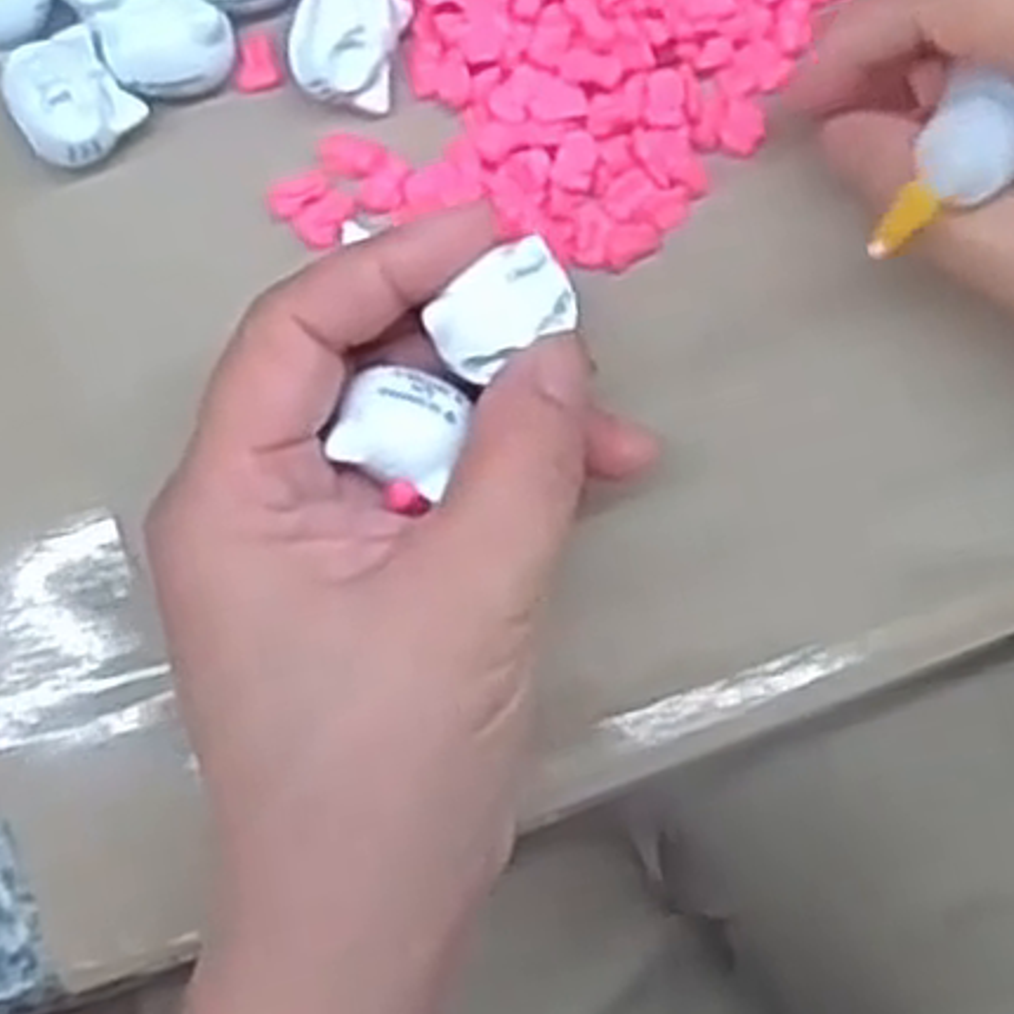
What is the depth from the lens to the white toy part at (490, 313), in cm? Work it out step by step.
Edge pixels: (435, 353), (565, 269)
Real size across the line of sight ≈ 2.7 cm
Apparent size = √((565 - 435)² + (353 - 269)²) = 155 px
Focal length ≈ 1730 px
Distance from the camera = focal length · real size / apparent size = 1730 · 2.7 / 155 = 30.1 cm
